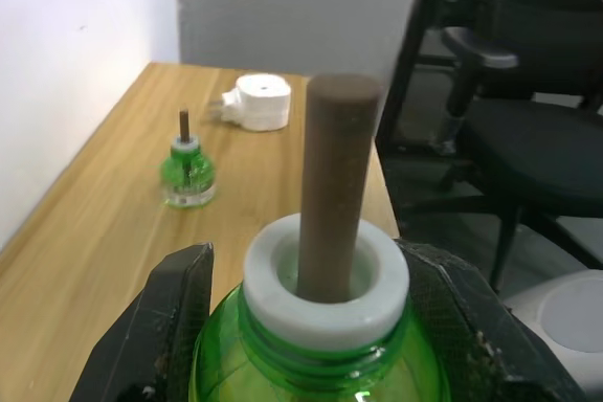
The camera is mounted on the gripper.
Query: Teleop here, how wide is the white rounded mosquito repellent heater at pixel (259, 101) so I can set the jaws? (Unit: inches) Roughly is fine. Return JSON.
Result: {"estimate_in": 3}
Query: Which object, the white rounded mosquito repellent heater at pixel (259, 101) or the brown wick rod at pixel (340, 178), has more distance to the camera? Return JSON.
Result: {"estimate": "white rounded mosquito repellent heater"}
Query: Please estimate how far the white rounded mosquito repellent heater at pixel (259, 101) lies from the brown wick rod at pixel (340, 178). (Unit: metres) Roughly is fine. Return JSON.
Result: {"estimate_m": 0.39}
